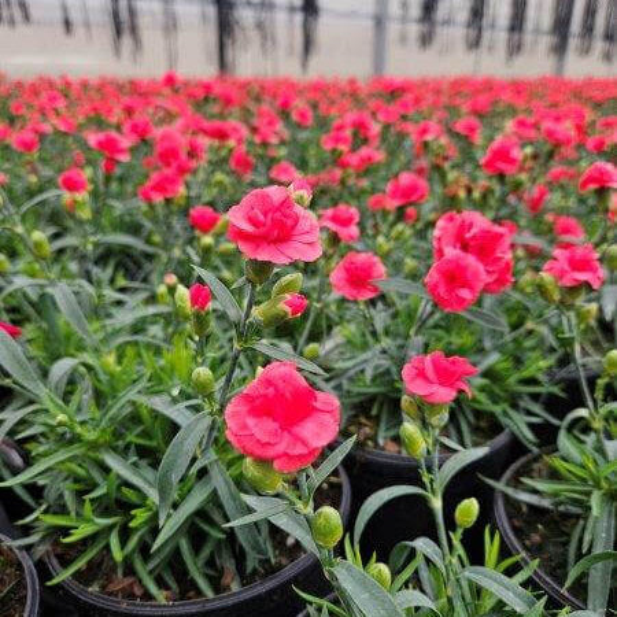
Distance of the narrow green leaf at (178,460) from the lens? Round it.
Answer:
18 inches
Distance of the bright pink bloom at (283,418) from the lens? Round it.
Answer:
15 inches
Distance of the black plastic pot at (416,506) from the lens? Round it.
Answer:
26 inches
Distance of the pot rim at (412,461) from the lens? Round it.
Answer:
25 inches
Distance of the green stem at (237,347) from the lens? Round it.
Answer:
18 inches
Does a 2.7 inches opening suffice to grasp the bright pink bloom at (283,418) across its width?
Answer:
yes
